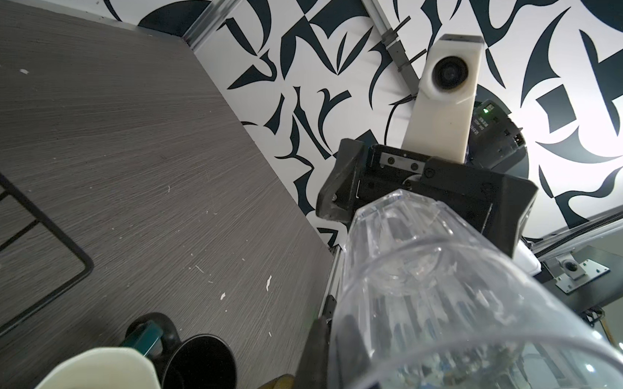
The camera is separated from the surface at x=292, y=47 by 70.8 centimeters.
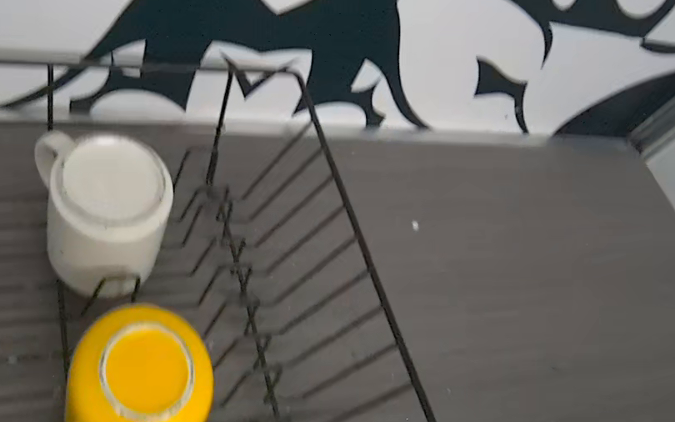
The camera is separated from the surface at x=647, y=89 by 85.9 centimeters.
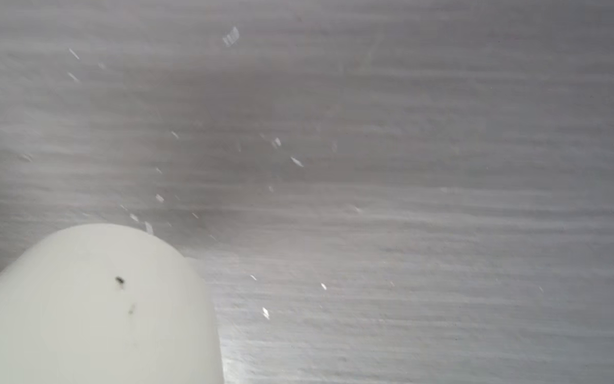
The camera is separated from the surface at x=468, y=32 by 26.0 centimeters.
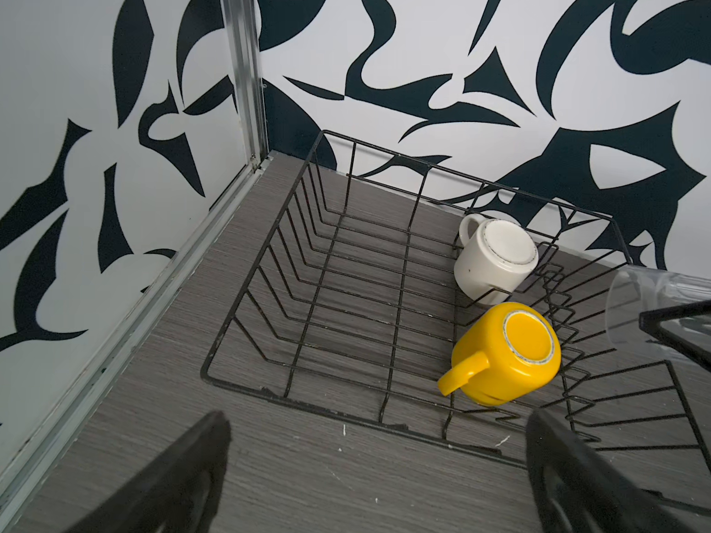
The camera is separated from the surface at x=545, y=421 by 8.4 centimeters.
